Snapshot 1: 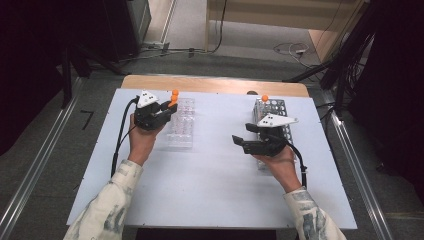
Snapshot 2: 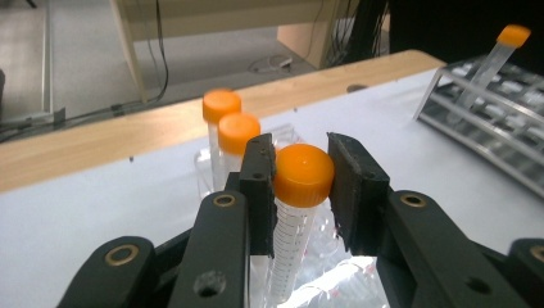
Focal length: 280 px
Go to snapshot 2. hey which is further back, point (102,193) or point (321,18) Point (321,18)
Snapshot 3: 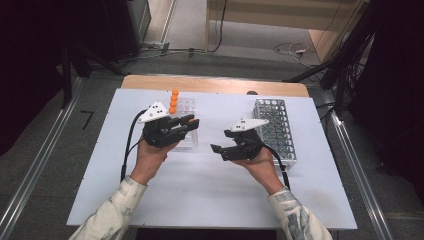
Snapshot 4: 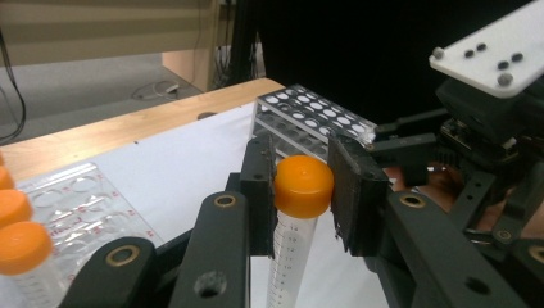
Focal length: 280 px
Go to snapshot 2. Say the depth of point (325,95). About 433 mm
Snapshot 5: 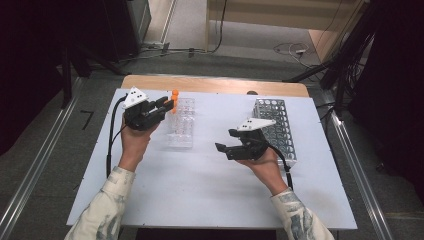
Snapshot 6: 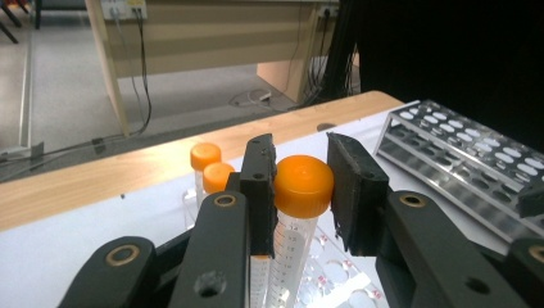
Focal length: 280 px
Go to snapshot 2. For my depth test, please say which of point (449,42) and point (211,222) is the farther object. Point (449,42)
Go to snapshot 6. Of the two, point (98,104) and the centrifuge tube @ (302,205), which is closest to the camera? The centrifuge tube @ (302,205)
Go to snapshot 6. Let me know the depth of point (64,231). About 263 mm
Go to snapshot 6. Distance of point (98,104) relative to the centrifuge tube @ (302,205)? About 2051 mm
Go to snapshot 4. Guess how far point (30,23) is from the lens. About 1105 mm
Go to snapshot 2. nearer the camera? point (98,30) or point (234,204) Point (234,204)
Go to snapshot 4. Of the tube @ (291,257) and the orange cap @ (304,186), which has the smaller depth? The orange cap
